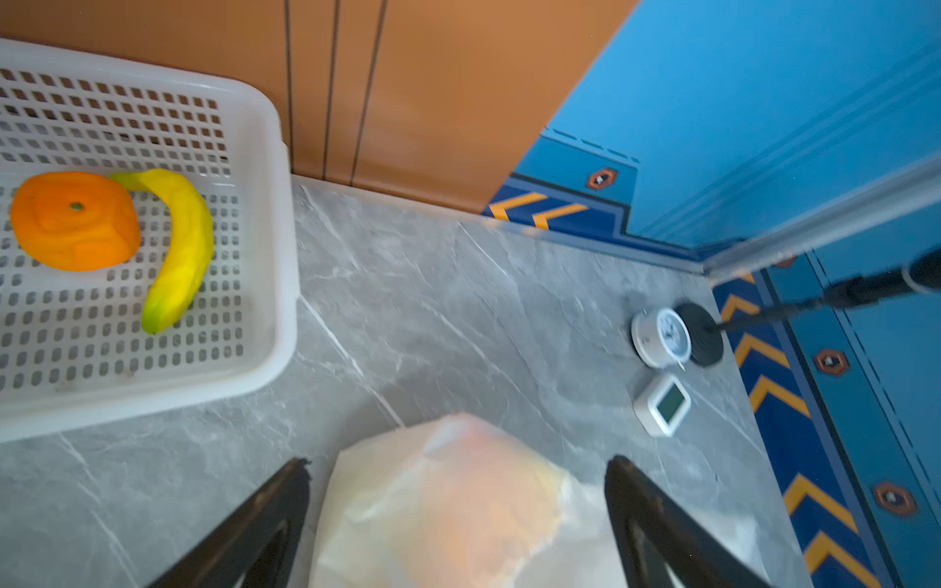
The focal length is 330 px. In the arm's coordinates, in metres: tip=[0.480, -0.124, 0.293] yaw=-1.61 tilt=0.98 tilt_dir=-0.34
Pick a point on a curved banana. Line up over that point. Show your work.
Curved banana: pixel (187, 260)
Spot straight below the gripper: (347, 466)
Error right in the picture ≈ -0.158 m
Error up in the picture ≈ 0.156 m
Picture right, in the arm's axes = (cos(yaw), sin(yaw)) = (cos(-1.61), sin(-1.61)) = (-0.039, -0.999)
Picture up, in the arm's axes = (-sin(yaw), cos(yaw)) = (0.999, -0.039)
Move = error right × picture right + error up × picture up = -0.158 × (-0.039, -0.999) + 0.156 × (0.999, -0.039) = (0.162, 0.152) m
New position = tip + move = (0.480, -0.124) + (0.162, 0.152) = (0.642, 0.028) m
Length of the move = √(0.162² + 0.152²) = 0.222 m
Lined up before the move (within 0.02 m)? 0.222 ≥ 0.02, so no
